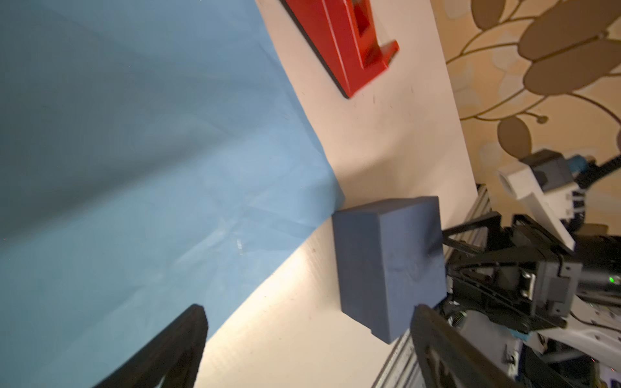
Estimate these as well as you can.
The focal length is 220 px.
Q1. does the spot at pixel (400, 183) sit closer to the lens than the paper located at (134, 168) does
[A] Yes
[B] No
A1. B

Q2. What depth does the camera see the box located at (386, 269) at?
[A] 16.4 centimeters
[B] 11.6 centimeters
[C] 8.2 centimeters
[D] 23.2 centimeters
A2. D

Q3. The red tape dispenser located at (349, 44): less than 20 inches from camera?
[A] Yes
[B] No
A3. A

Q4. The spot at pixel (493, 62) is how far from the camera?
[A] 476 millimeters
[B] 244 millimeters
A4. A

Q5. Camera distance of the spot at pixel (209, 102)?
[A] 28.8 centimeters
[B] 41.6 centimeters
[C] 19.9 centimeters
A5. C

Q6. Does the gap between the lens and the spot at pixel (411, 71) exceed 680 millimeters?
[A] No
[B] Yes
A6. A

